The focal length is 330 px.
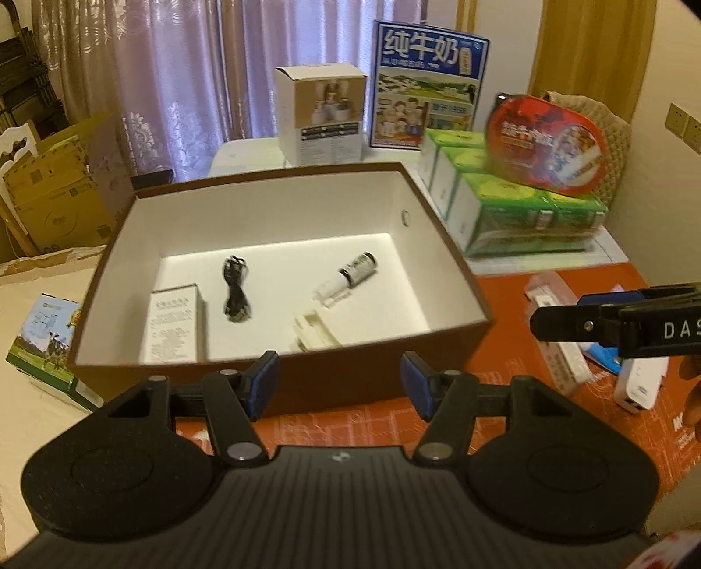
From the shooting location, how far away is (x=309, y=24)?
1096 mm

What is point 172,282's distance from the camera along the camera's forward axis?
0.394 m

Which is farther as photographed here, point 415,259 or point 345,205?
point 345,205

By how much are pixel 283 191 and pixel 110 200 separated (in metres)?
0.870

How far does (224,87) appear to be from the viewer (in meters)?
1.222

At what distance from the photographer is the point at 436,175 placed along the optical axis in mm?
511

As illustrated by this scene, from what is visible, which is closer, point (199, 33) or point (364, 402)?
point (364, 402)

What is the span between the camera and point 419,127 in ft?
2.047

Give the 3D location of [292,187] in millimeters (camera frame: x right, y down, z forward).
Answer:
(-59, -110, 383)

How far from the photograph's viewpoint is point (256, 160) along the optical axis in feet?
2.007

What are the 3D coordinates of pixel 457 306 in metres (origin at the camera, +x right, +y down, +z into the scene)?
(0.107, 0.026, 0.288)

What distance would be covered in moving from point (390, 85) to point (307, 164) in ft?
0.760

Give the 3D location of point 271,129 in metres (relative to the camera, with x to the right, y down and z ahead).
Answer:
(-0.332, -0.707, 1.422)

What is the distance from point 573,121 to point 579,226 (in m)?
0.165

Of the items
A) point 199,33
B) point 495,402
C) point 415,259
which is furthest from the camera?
point 199,33

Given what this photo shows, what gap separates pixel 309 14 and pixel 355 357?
145.3cm

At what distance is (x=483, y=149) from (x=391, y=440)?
46.5 centimetres

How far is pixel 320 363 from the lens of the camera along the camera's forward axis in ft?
0.712

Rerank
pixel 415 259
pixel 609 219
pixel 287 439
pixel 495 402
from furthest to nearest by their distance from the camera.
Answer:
pixel 609 219 > pixel 415 259 > pixel 287 439 > pixel 495 402

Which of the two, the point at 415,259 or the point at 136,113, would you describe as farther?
the point at 136,113

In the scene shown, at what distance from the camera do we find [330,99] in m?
0.493

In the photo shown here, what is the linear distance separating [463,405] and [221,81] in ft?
5.081

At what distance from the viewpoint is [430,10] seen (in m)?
1.012
